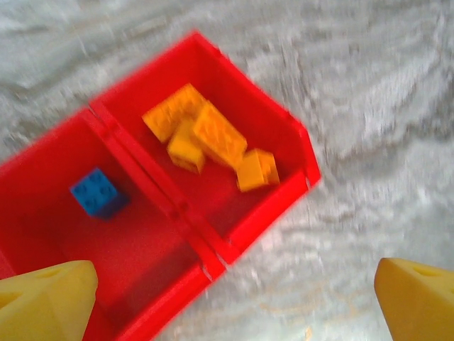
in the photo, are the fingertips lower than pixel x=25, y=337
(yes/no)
No.
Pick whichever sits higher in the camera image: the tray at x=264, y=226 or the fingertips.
The tray at x=264, y=226.
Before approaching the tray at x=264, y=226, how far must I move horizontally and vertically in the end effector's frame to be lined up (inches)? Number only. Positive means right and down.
1.1, 3.1
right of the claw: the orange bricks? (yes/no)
No.
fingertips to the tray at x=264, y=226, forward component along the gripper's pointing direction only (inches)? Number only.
5.2
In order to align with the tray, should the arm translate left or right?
right
